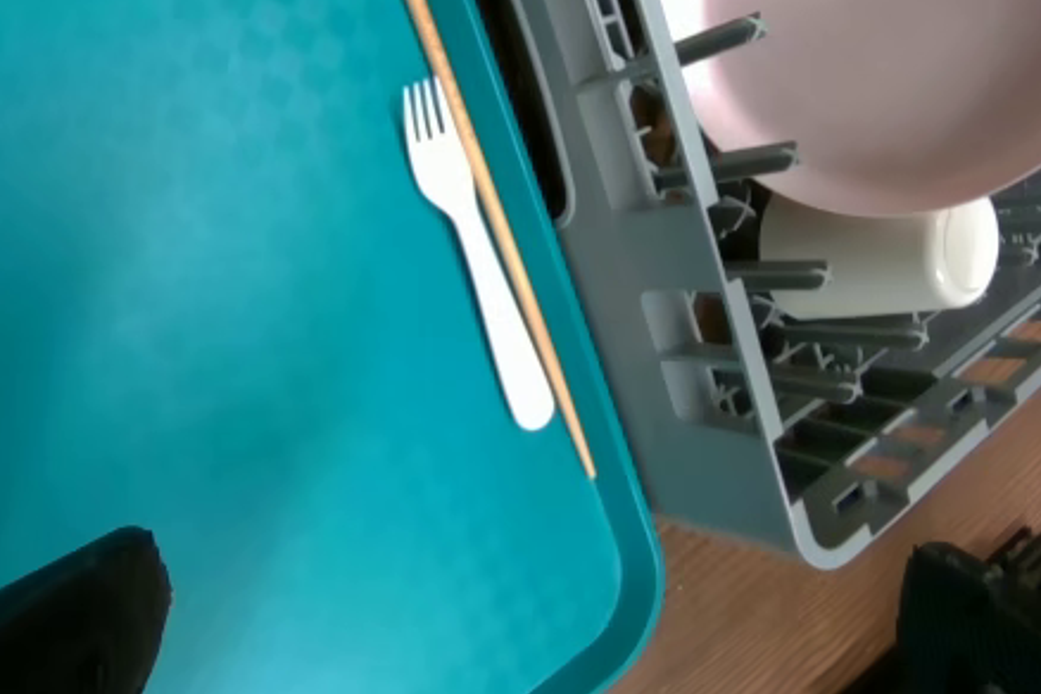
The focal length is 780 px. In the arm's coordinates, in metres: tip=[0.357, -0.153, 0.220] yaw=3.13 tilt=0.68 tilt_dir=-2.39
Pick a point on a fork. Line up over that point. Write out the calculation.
Fork: pixel (440, 165)
Going straight down, the gripper lands at: (225, 382)
Offset right in the image: about 0.083 m
Offset up in the image: about 0.089 m
Image right, in the arm's axes = (cos(yaw), sin(yaw)) = (cos(3.13), sin(3.13)) = (-1.000, 0.012)
Image up, in the arm's axes = (-sin(yaw), cos(yaw)) = (-0.012, -1.000)
Move = offset right * image right + offset up * image up = 0.083 * (-1.000, 0.012) + 0.089 * (-0.012, -1.000) = (-0.084, -0.088) m
New position = tip + move = (0.357, -0.153) + (-0.084, -0.088) = (0.273, -0.241) m
Distance to move = sqrt((-0.084)^2 + (-0.088)^2) = 0.122 m
Lined up already (within 0.02 m)? 0.122 >= 0.02, so no
